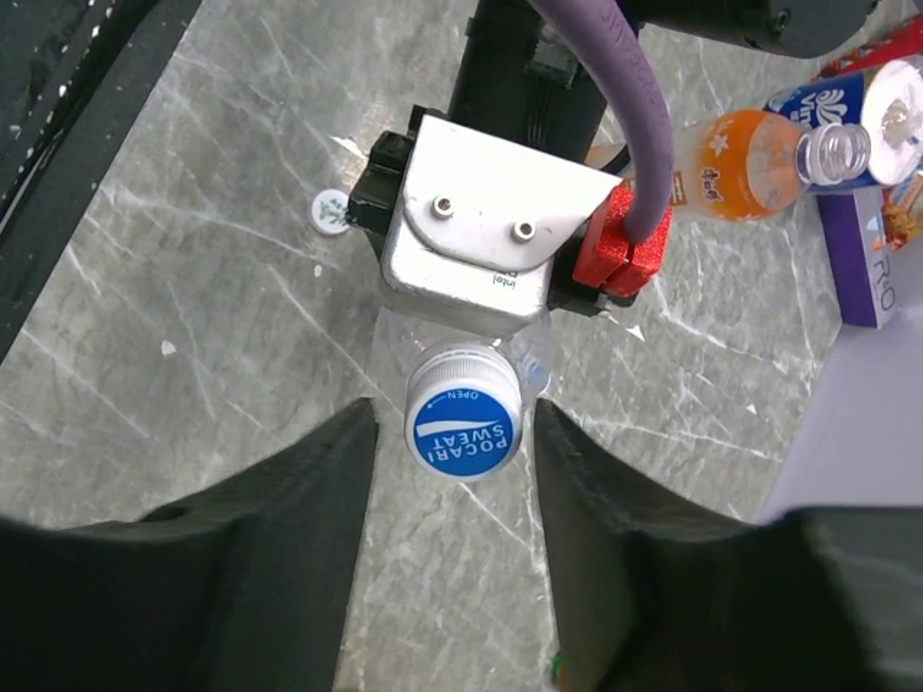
Question: Is the strip of image to the left of the orange bottle near (744, 162) narrower than the strip to its right?
Answer: no

Question: Imagine looking back at the camera from the far side of the scene. Would the orange bottle near (744, 162) be on your right or left compared to the white cap near (463, 414)?
Answer: left

